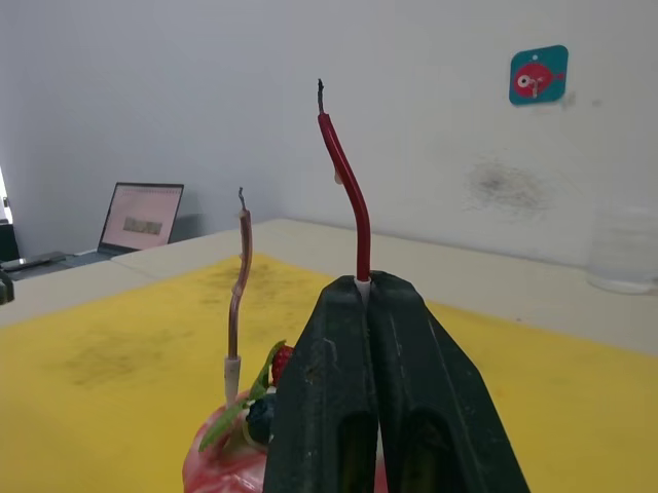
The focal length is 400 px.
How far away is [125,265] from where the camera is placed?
1.973 ft

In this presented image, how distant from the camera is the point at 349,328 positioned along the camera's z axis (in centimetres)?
7.1

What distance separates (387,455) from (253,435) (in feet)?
0.205

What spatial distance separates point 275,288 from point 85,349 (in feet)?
0.638

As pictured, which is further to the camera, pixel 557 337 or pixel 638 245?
pixel 638 245

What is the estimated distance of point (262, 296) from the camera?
43.6 centimetres

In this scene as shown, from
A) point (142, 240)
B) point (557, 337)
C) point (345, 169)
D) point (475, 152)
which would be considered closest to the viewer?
point (345, 169)

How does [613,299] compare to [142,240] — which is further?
[142,240]

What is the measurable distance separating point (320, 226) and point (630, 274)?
53.3 cm

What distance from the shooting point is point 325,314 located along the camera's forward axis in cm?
7.5

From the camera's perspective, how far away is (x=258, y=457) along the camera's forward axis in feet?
0.364

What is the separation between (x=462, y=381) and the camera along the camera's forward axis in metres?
0.064

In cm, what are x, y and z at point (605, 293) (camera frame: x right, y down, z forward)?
(32.3, 5.3, 46.8)

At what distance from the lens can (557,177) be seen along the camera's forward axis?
0.567m

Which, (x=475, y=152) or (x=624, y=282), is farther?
(x=475, y=152)

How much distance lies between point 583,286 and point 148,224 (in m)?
1.014

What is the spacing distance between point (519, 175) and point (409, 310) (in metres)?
0.599

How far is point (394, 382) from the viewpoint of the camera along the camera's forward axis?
6.3 centimetres

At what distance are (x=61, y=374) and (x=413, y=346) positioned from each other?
322 mm

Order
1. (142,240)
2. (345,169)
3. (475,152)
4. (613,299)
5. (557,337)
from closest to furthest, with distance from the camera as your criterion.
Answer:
(345,169) → (557,337) → (613,299) → (475,152) → (142,240)

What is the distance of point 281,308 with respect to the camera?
1.317ft

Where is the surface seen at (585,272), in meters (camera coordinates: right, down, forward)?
(0.350, 0.033, 0.545)

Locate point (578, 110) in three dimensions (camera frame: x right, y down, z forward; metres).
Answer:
(0.335, -0.187, 0.535)
